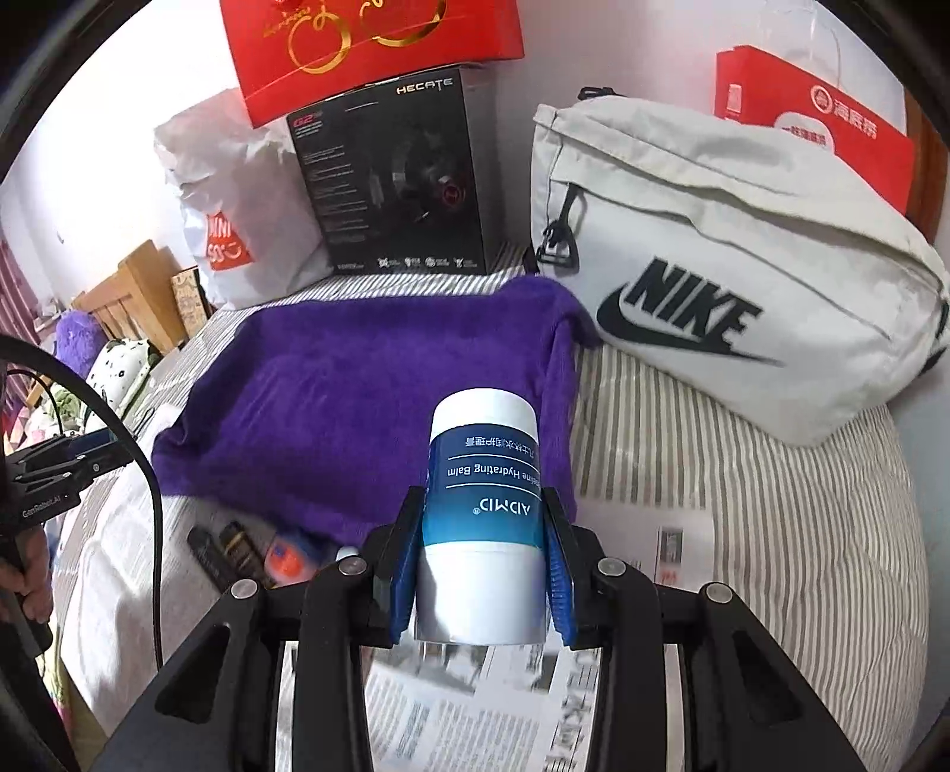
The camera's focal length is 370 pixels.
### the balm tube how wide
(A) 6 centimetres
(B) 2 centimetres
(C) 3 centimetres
(C) 3 centimetres

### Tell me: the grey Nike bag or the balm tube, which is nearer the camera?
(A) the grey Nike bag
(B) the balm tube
(B) the balm tube

